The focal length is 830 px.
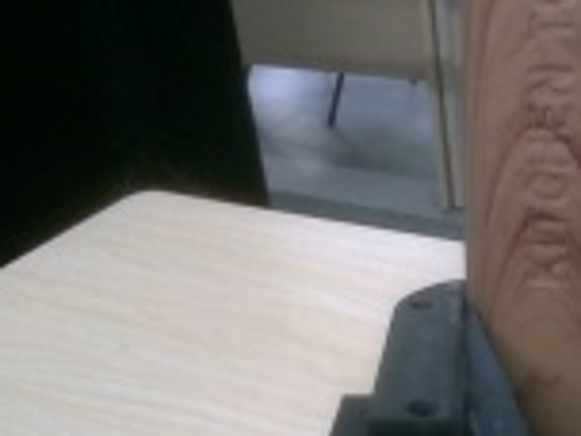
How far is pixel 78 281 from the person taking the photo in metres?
0.695

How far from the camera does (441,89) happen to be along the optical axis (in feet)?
6.154

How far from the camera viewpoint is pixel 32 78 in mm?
1498

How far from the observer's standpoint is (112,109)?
1.616 m

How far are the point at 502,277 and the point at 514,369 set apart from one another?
0.010m

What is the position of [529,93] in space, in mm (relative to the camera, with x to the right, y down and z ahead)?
(24, -13, 83)

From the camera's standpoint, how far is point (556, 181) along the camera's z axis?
0.272 ft

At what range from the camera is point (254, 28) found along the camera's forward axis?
2.132 metres

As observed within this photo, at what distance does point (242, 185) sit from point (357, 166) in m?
0.660

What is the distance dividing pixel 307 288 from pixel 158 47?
3.692ft

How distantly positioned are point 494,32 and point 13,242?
1.495 meters

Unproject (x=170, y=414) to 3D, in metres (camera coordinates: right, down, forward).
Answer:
(-0.070, 0.119, 0.521)

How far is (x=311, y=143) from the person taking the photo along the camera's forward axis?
2.601m

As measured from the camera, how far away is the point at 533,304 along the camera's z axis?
0.282 ft

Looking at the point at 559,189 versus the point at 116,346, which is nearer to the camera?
the point at 559,189

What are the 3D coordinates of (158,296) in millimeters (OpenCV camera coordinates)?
(-93, 59, 650)

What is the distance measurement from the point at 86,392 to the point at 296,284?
15.8 centimetres

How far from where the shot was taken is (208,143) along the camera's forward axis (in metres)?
1.749

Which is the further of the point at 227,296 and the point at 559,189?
the point at 227,296

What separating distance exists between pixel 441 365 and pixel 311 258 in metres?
0.572

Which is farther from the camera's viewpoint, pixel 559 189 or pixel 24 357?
pixel 24 357
